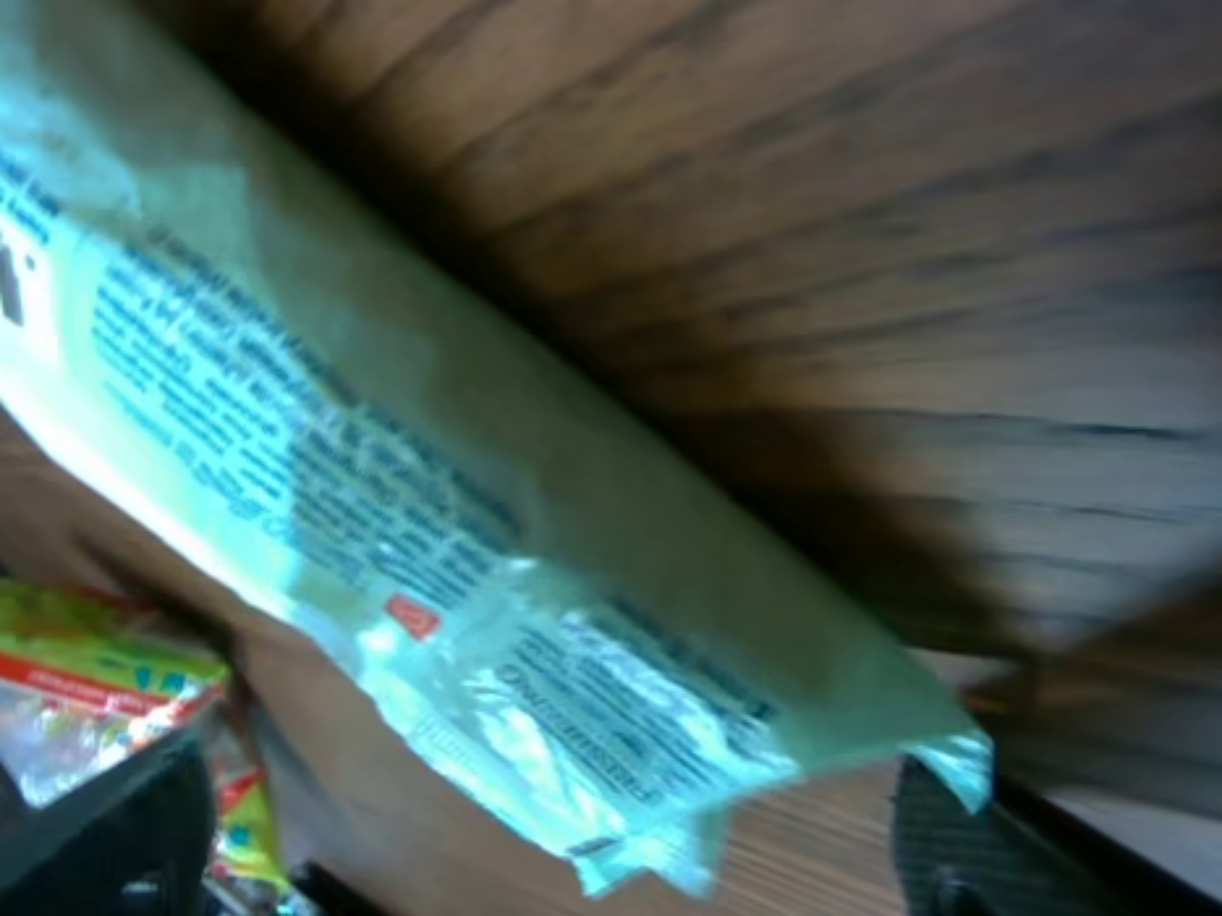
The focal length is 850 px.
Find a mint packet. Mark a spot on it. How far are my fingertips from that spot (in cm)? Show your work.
Where the fingertips would meet: at (550, 779), depth ≈ 9.5 cm
Mint packet: at (325, 472), depth ≈ 7.3 cm
Forward = object depth − fingertip depth = 7.3 − 9.5 = -2.2 cm
Right of the fingertips ≈ -1.9 cm
Down from the fingertips ≈ -3.4 cm
Total distance = √(forward² + right² + down²) = √((-2.2)² + (-1.9)² + (-3.4)²) = 4.5 cm
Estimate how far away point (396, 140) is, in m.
0.084
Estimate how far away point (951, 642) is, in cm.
8.2
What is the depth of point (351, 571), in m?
0.077
